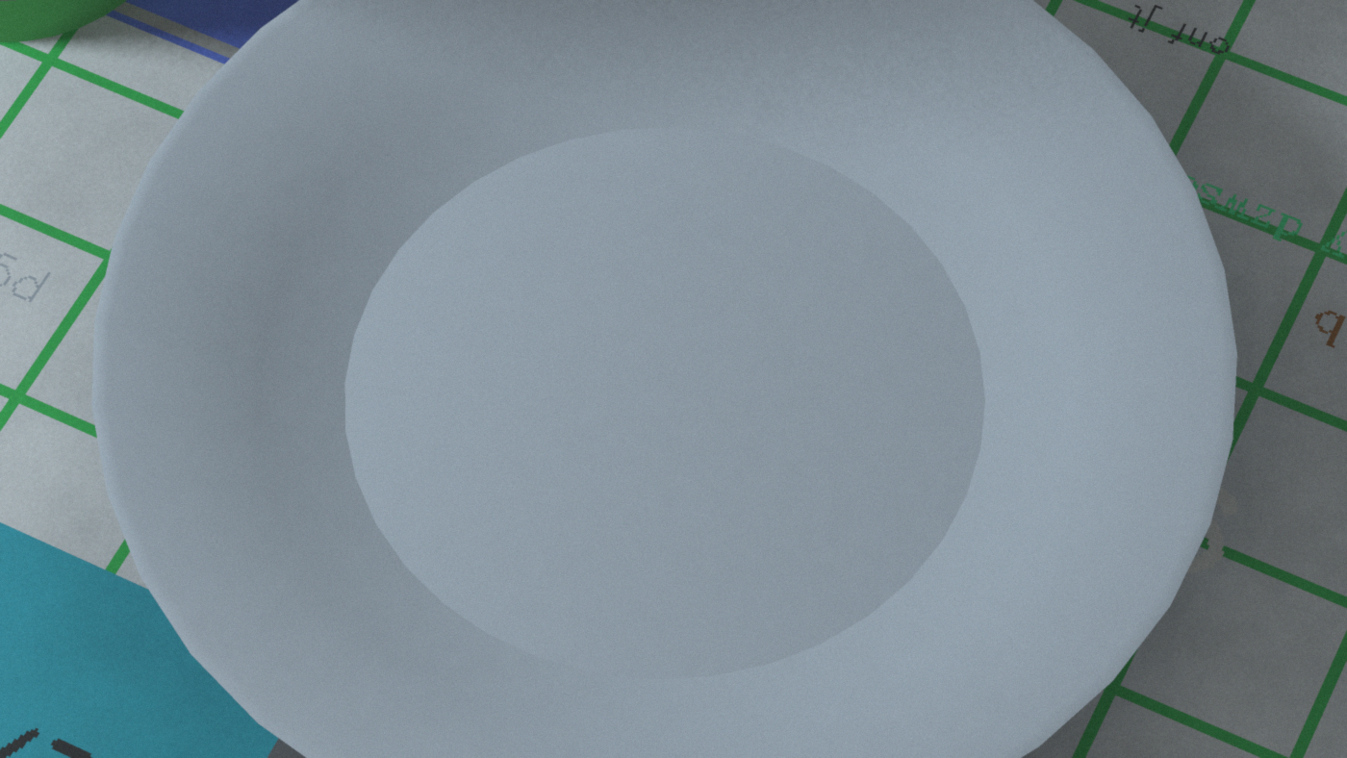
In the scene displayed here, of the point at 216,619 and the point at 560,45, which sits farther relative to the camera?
the point at 560,45

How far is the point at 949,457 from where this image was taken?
75.7cm

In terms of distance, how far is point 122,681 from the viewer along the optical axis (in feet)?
2.42

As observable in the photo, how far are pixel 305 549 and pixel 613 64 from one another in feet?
0.43

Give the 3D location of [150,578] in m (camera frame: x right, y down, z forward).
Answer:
(-0.100, 0.038, 0.720)

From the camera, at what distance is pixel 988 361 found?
0.77 m

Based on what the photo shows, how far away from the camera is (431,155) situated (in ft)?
2.60

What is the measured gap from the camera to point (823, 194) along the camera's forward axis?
0.79m

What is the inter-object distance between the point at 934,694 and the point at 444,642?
9.6 cm

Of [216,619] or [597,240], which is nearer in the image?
[216,619]

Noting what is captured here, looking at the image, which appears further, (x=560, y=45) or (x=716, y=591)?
(x=560, y=45)

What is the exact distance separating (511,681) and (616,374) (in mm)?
74

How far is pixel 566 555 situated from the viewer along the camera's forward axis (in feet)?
2.45

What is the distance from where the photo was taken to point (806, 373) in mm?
767

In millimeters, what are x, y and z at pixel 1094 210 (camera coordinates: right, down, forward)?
(86, -35, 772)

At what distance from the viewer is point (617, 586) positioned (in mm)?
742

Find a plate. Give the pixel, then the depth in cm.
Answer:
[664, 378], 76.7 cm

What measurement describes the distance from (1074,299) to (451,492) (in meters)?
0.13
